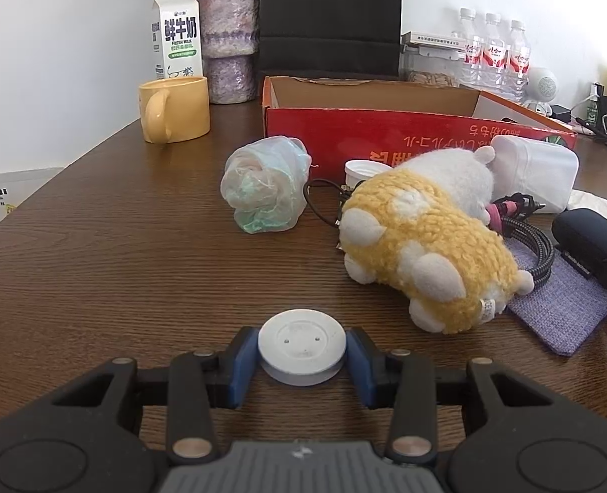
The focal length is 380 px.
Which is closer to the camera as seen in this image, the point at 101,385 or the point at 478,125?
the point at 101,385

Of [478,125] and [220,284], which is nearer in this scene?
[220,284]

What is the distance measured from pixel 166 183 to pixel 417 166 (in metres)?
0.240

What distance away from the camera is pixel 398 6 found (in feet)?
1.813

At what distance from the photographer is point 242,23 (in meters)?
0.585

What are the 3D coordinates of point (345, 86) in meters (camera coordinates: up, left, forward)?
(0.224, -0.058, 0.489)

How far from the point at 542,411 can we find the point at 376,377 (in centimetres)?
5.0

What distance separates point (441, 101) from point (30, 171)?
3.457 ft

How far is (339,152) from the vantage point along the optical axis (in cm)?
31.0

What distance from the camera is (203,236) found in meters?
0.258

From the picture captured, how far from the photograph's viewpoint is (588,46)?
2.065 ft

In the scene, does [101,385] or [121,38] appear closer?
[101,385]

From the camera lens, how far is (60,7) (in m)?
0.622

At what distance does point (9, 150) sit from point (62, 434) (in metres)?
1.152

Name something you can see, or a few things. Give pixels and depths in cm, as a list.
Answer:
- milk carton [177, 37]: 54.6 cm
- white round lid [302, 342]: 16.4 cm
- yellow mug [175, 110]: 43.0 cm
- brown table [104, 273]: 21.9 cm

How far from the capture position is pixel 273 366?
0.508ft

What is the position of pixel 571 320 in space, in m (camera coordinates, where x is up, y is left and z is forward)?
(-0.043, -0.156, 0.174)

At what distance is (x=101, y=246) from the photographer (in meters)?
0.245
